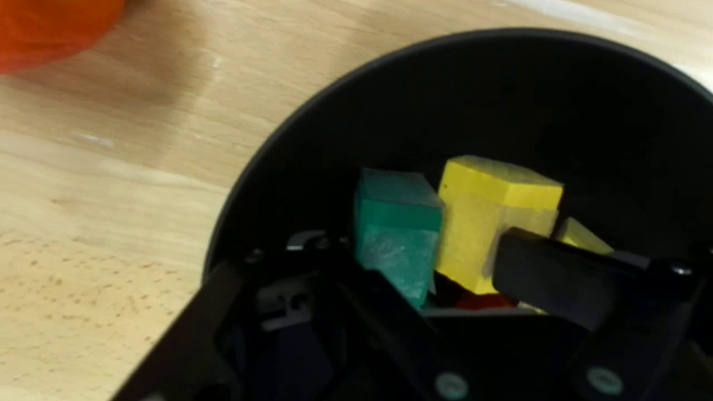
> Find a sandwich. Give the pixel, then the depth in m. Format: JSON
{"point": null, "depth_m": null}
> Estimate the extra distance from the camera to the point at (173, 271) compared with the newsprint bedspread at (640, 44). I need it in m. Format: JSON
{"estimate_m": null}
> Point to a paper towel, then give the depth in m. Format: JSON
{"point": null, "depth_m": null}
